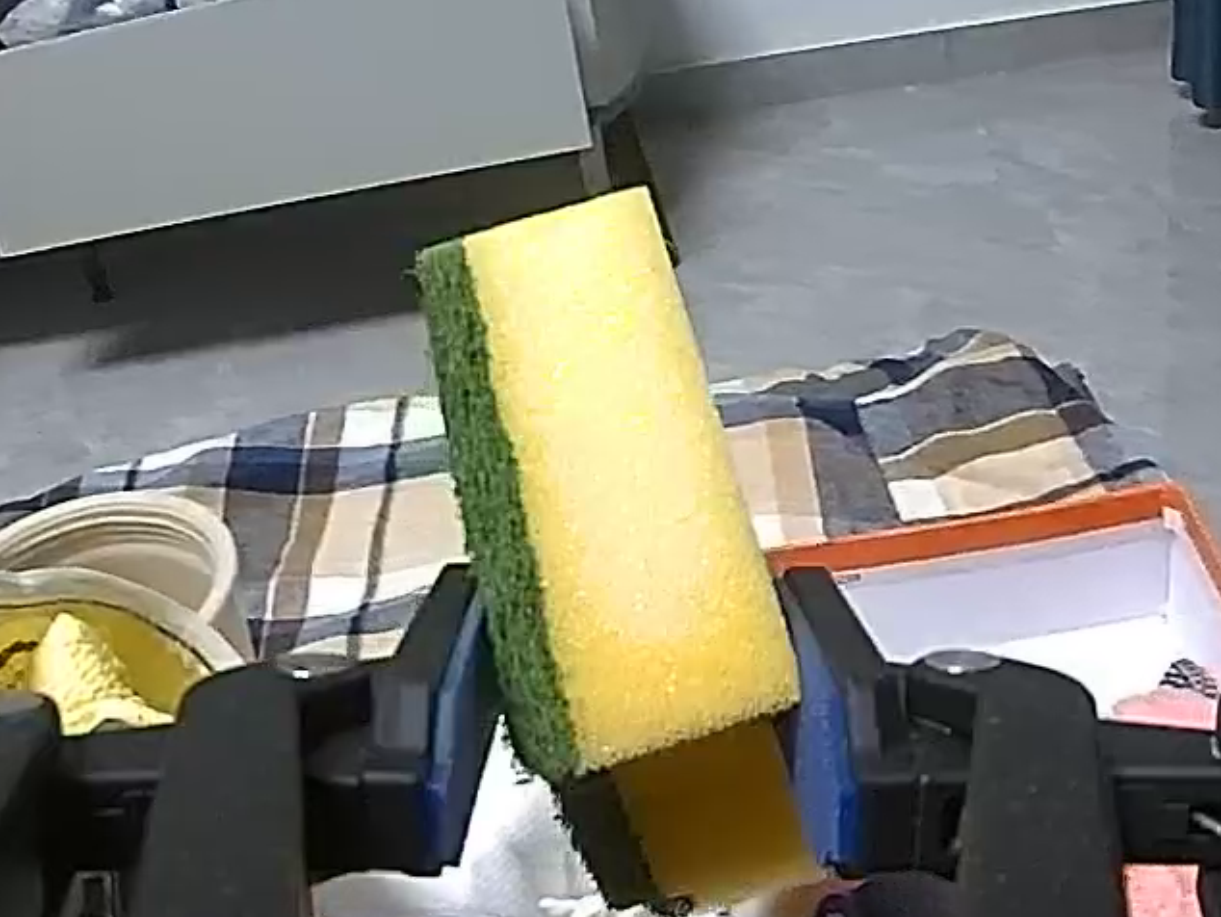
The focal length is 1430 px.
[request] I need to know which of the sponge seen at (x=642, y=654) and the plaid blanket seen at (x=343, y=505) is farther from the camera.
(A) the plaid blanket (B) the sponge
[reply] (A)
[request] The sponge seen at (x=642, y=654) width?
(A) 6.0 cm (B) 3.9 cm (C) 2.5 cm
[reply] (C)
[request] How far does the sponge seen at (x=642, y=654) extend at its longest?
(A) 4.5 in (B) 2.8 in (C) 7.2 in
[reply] (B)
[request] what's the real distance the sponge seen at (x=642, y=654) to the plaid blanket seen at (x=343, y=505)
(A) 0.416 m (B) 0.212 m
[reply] (A)
